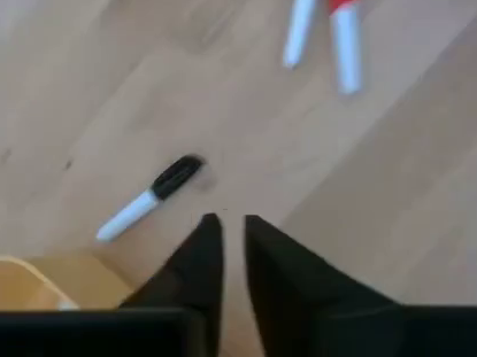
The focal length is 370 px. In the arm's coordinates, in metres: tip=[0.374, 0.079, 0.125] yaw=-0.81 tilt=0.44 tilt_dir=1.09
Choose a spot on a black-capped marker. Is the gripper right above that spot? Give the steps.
Black-capped marker: at (148, 195)
Going straight down, the gripper lands at: (242, 207)
Gap right in the image ≈ -0.060 m
Gap up in the image ≈ 0.007 m
Image right, in the arm's axes = (cos(yaw), sin(yaw)) = (cos(-0.81), sin(-0.81)) = (0.689, -0.724)
Image up, in the arm's axes = (-sin(yaw), cos(yaw)) = (0.724, 0.689)
Move = gap right × image right + gap up × image up = -0.060 × (0.689, -0.724) + 0.007 × (0.724, 0.689) = (-0.036, 0.048) m
New position = tip + move = (0.374, 0.079) + (-0.036, 0.048) = (0.338, 0.127) m
Length of the move = √((-0.036)² + 0.048²) = 0.060 m
Lined up (within 0.02 m)? 0.060 ≥ 0.02, so no
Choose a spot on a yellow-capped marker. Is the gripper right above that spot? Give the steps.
Yellow-capped marker: at (302, 7)
Going straight down, the gripper lands at: (242, 207)
Gap right in the image ≈ 0.040 m
Gap up in the image ≈ 0.125 m
Image right, in the arm's axes = (cos(yaw), sin(yaw)) = (cos(-0.81), sin(-0.81)) = (0.689, -0.724)
Image up, in the arm's axes = (-sin(yaw), cos(yaw)) = (0.724, 0.689)
Move = gap right × image right + gap up × image up = 0.040 × (0.689, -0.724) + 0.125 × (0.724, 0.689) = (0.118, 0.057) m
New position = tip + move = (0.374, 0.079) + (0.118, 0.057) = (0.492, 0.136) m
Length of the move = √(0.118² + 0.057²) = 0.131 m
Lined up (within 0.02 m)? 0.131 ≥ 0.02, so no
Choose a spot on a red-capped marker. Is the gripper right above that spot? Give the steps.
Red-capped marker: at (345, 16)
Going straight down, the gripper lands at: (242, 207)
Gap right in the image ≈ 0.065 m
Gap up in the image ≈ 0.116 m
Image right, in the arm's axes = (cos(yaw), sin(yaw)) = (cos(-0.81), sin(-0.81)) = (0.689, -0.724)
Image up, in the arm's axes = (-sin(yaw), cos(yaw)) = (0.724, 0.689)
Move = gap right × image right + gap up × image up = 0.065 × (0.689, -0.724) + 0.116 × (0.724, 0.689) = (0.129, 0.033) m
New position = tip + move = (0.374, 0.079) + (0.129, 0.033) = (0.503, 0.112) m
Length of the move = √(0.129² + 0.033²) = 0.133 m
Lined up (within 0.02 m)? 0.133 ≥ 0.02, so no
